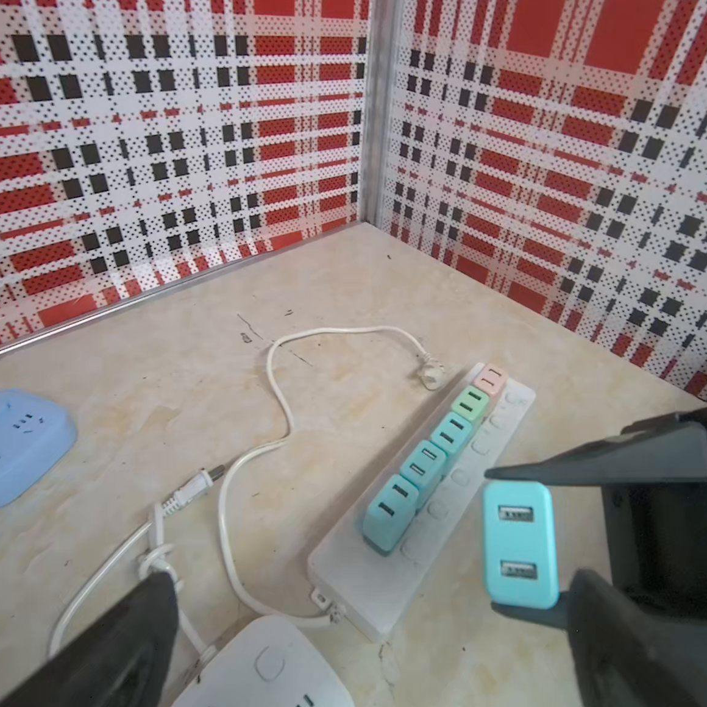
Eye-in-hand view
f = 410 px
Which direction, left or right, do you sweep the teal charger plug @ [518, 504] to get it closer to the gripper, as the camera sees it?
Left
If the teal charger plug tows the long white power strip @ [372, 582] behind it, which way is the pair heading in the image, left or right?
Right
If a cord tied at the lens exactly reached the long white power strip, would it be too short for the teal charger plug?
No
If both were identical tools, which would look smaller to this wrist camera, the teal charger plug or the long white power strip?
The long white power strip
